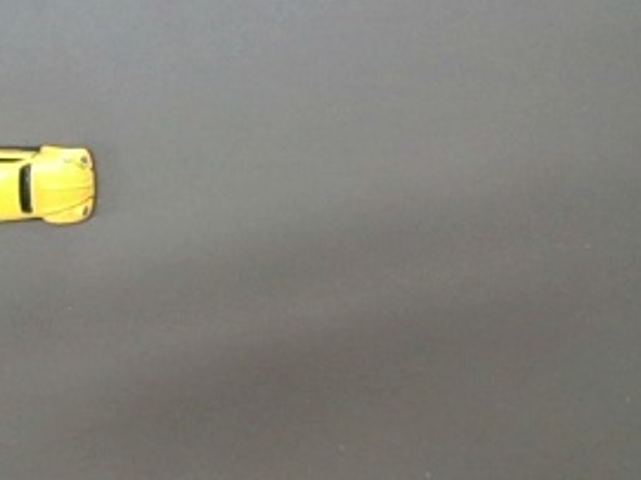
From where the picture was taken, the surface at (561, 161) is about 0.607 metres away.
From where the picture was taken, the car near (5, 185) is about 0.529 metres away.
From where the picture was taken, the surface at (280, 471) is about 0.624 metres away.
From where the picture was taken, the surface at (488, 213) is about 0.608 metres away.
From where the picture was taken, the surface at (133, 74) is about 0.559 metres away.
From where the picture was taken, the surface at (620, 183) is about 0.616 metres away.
The surface at (173, 237) sits 0.584 metres from the camera.
